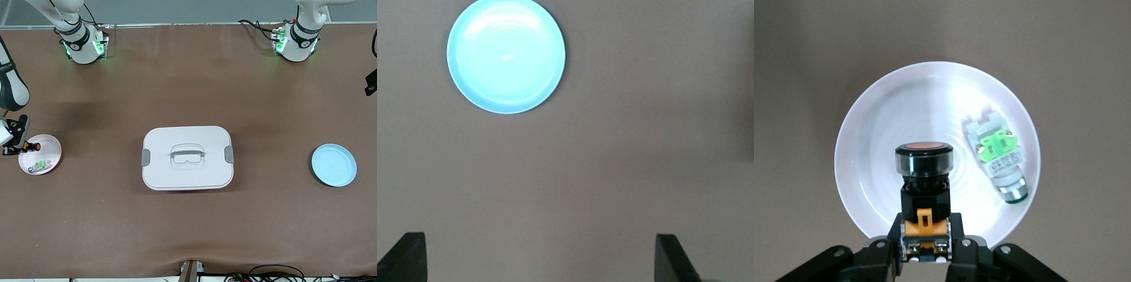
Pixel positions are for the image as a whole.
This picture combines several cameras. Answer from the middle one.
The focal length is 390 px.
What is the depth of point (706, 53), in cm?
60.9
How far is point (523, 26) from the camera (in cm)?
60.8
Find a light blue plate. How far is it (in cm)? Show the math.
Pixel: (507, 54)
Edges: (446, 54), (565, 54)
Apparent size = 565 - 446 = 119 px
Real size ≈ 18.7 cm
Distance from the camera = focal length · real size / apparent size = 390 · 18.7 / 119 = 61.3 cm
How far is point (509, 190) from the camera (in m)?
0.656
